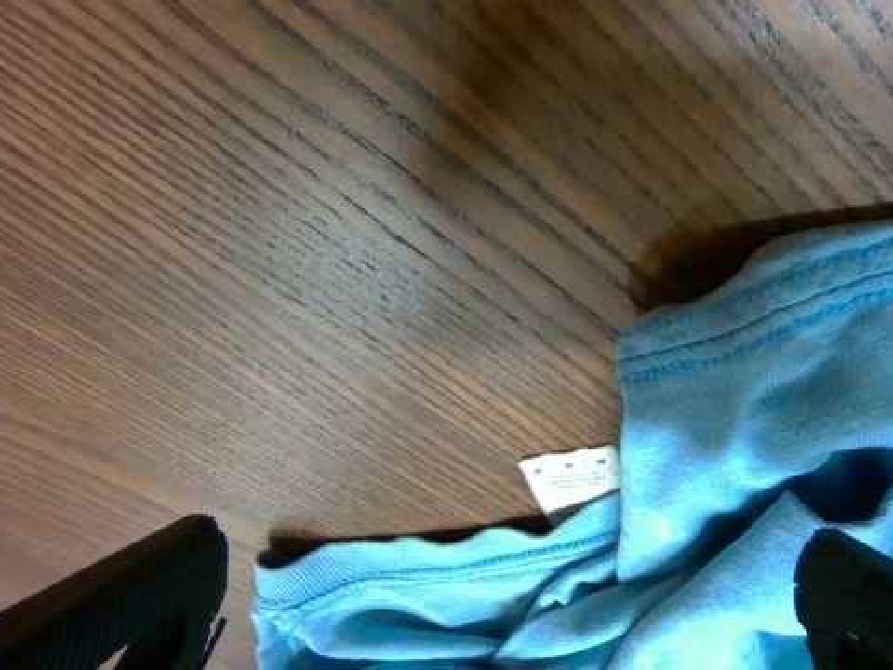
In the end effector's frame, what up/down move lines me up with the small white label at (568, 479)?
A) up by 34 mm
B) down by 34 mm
B
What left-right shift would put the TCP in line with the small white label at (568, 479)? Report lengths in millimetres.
Right by 15 mm.
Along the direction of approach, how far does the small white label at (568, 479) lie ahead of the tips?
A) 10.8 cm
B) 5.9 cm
B
